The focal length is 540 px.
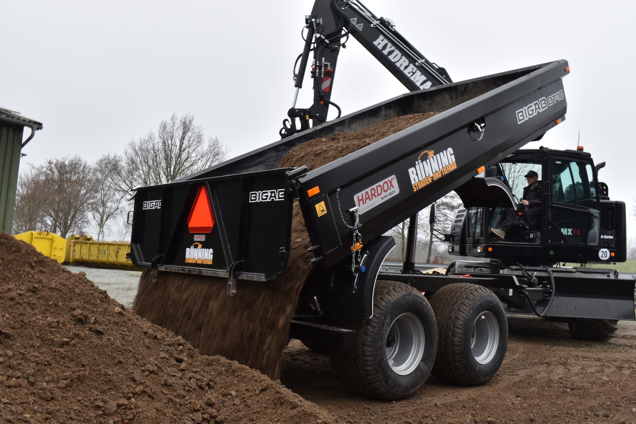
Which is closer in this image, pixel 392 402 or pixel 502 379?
pixel 392 402

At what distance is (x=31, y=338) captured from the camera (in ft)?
11.1

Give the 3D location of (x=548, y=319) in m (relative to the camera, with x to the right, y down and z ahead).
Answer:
(3.32, 1.55, 7.78)

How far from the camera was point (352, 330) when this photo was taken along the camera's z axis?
3988 mm

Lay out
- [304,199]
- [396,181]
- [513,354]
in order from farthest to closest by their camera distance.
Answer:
[513,354], [396,181], [304,199]

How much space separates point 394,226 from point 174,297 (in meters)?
2.03

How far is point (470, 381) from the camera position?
4.86 metres

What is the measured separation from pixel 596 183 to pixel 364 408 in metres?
5.65

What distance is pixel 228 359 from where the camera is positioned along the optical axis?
4109 mm

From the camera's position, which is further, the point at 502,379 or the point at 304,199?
the point at 502,379

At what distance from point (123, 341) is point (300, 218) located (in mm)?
1659

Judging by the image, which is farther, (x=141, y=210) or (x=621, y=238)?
(x=621, y=238)

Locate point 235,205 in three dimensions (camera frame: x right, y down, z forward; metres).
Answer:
(-0.65, -0.05, 4.28)

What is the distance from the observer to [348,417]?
379 cm

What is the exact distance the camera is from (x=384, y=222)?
4367mm

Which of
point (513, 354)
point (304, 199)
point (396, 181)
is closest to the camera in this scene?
point (304, 199)

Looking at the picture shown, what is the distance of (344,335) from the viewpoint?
12.7 feet

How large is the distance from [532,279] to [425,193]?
3265mm

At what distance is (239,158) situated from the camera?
229 inches

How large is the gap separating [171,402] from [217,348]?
0.97 meters

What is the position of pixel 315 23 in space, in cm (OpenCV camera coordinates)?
(-3, -274, 786)

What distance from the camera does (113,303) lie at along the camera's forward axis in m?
4.17

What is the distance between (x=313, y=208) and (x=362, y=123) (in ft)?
10.7
